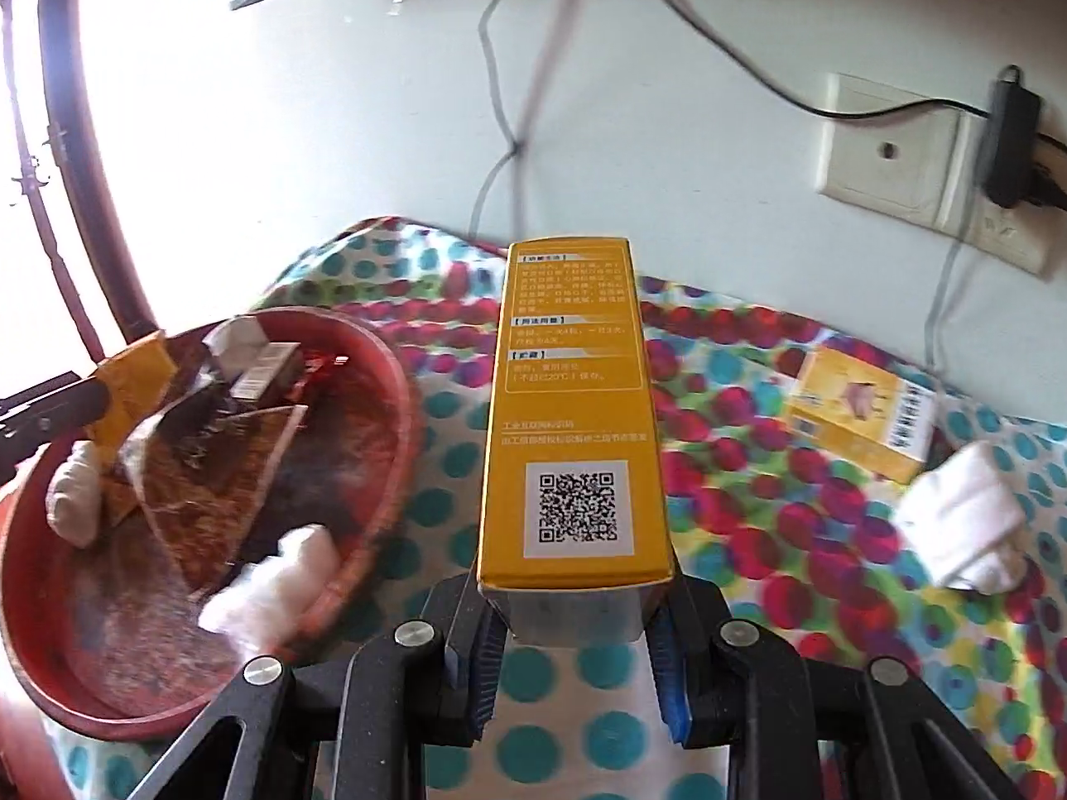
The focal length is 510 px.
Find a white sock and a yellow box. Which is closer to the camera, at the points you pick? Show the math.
White sock: pixel (965, 517), depth ~ 18.3 cm
Yellow box: pixel (576, 418), depth ~ 8.8 cm
Compare the depths: 8.8 < 18.3
Closer to the camera: yellow box
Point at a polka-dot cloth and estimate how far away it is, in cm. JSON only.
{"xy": [742, 509], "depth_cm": 24.8}
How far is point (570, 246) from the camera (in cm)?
11.5
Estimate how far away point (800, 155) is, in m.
0.28
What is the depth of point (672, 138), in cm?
31.7
